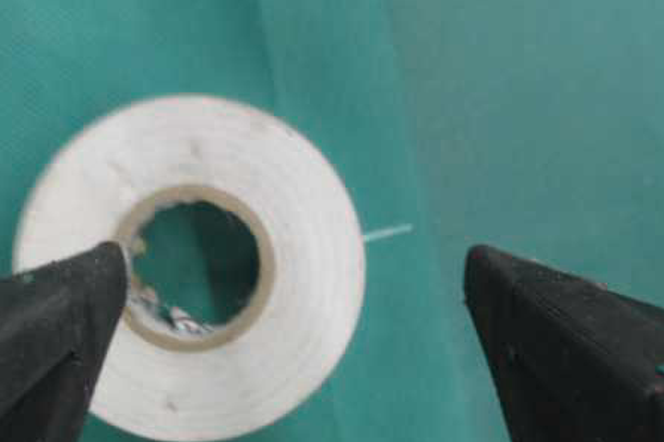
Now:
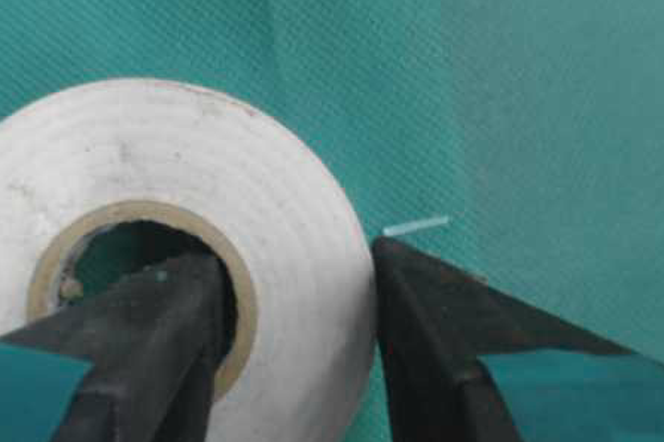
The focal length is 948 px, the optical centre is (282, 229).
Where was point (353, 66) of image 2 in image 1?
[335, 113]
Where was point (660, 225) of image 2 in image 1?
[576, 228]
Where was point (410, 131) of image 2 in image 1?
[380, 161]
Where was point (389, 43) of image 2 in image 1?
[362, 96]
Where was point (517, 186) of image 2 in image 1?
[464, 201]
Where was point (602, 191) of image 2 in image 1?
[530, 203]
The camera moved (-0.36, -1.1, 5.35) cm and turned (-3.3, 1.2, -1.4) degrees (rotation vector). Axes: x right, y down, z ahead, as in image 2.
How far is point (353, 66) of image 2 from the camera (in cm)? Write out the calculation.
Match in image 1: (335, 113)
Lens distortion: small
Corrected for the turn = (335, 113) rotated by (3.3, -1.2, 1.4) degrees = (319, 58)
Parallax in x = 319 - 353 = -34 px
Pixels from centre = 319 - 282 = 37 px
Depth = (focal length * move right - pixels from centre * move ahead) / parallax = (948 * (-0.36) - 37 * 5.35) / (-34) = (-341.28 - 197.95) / (-34) = -539.23 / (-34) = 15.9 cm
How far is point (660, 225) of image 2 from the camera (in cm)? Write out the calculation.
Match in image 1: (576, 228)
Lens distortion: small
Corrected for the turn = (576, 228) rotated by (3.3, -1.2, 1.4) degrees = (555, 180)
Parallax in x = 555 - 660 = -105 px
Pixels from centre = 555 - 282 = 273 px
Depth = (focal length * move right - pixels from centre * move ahead) / parallax = (948 * (-0.36) - 273 * 5.35) / (-105) = (-341.28 - 1460.55) / (-105) = -1801.83 / (-105) = 17.2 cm
